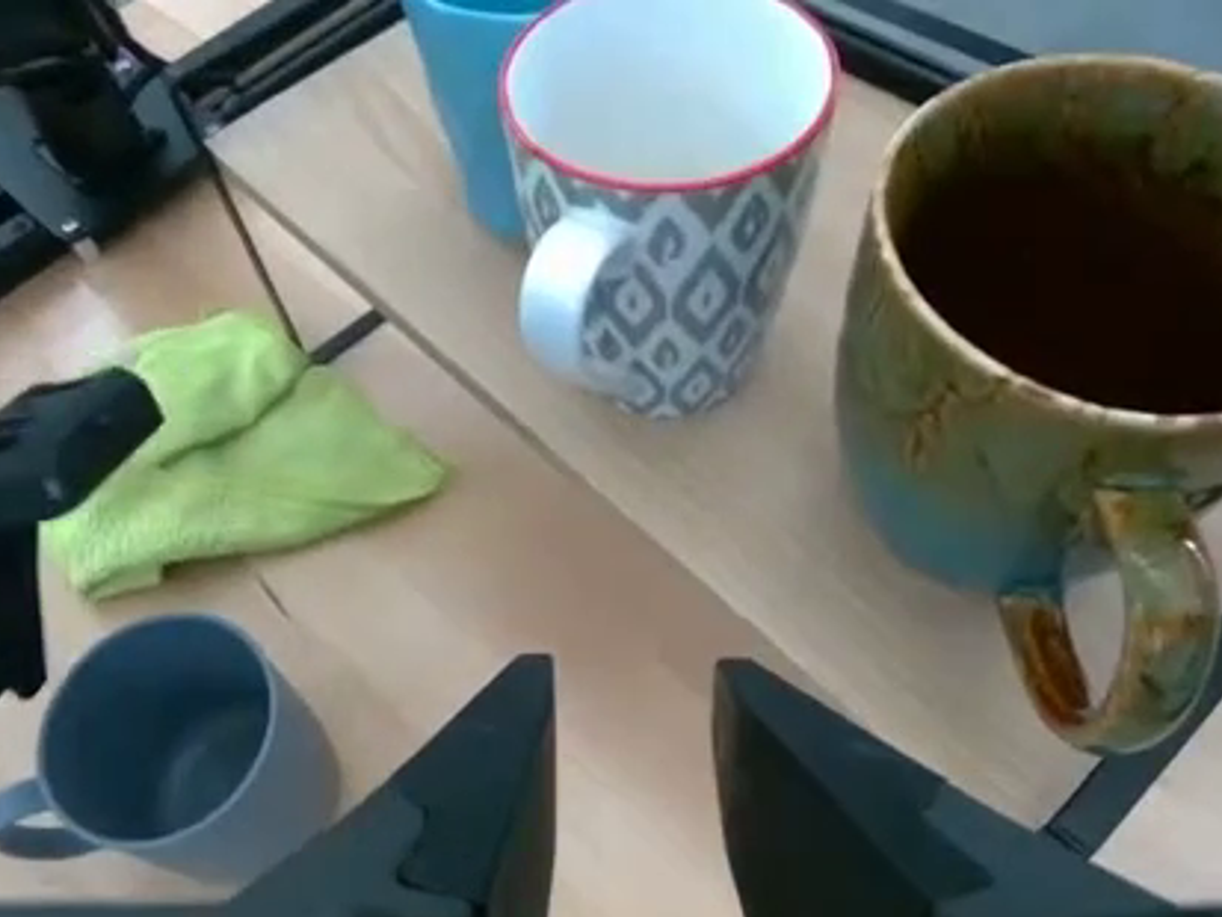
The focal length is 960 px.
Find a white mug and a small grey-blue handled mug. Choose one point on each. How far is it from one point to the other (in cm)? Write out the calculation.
White mug: pixel (670, 93), depth ~ 23.1 cm
Small grey-blue handled mug: pixel (184, 779), depth ~ 41.4 cm
Offset across the image ~ 28.5 cm
Depth offset = 41.4 - 23.1 = 18.3 cm
Distance = sqrt(offset across the image**2 + depth offset**2) = sqrt(28.5**2 + 18.3**2) = 33.9 cm
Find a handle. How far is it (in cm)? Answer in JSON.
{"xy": [1170, 590], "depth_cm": 16.5}
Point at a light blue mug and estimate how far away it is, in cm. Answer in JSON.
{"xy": [474, 128], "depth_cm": 31.2}
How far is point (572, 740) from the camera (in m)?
0.41
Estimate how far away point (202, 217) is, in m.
0.59
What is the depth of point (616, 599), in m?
0.44
